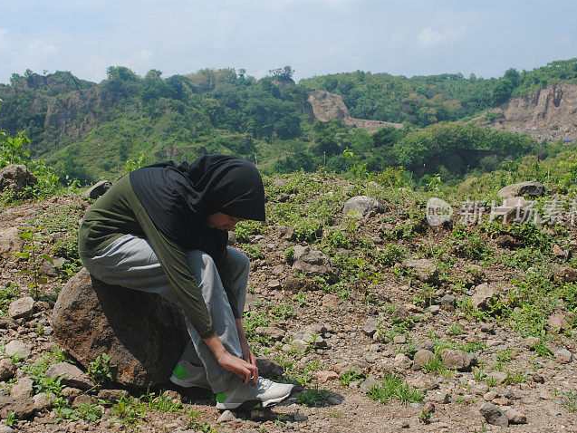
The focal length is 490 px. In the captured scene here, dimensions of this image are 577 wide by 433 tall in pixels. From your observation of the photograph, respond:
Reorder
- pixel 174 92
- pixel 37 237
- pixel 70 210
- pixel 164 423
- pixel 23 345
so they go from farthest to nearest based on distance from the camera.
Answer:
pixel 174 92 > pixel 70 210 > pixel 37 237 > pixel 23 345 > pixel 164 423

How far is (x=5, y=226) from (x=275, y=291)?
2872 mm

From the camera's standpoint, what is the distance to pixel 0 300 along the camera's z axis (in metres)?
3.62

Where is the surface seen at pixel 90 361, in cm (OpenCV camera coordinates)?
(-118, 86, 284)

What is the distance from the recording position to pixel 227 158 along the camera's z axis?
269cm

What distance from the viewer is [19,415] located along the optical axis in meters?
2.46

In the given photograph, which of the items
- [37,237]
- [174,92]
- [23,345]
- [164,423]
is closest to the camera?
[164,423]

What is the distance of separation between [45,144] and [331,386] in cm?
5207

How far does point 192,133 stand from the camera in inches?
1878

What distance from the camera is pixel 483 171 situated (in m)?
46.5

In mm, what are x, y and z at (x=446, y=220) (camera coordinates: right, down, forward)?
(1816, 46, 5724)

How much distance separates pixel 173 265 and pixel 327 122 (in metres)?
63.8

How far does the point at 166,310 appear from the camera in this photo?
3.02 metres

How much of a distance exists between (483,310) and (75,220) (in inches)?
160

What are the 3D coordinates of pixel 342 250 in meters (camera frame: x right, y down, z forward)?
(0.57, 0.36, 5.20)

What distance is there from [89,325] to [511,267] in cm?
419

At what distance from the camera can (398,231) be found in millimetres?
5638

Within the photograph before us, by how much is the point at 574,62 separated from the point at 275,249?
8903cm

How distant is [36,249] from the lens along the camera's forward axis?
4.31m

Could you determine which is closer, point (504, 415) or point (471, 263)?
point (504, 415)

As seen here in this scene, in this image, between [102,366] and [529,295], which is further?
[529,295]

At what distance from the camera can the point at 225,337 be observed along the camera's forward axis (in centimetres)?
257

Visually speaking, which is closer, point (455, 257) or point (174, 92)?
point (455, 257)
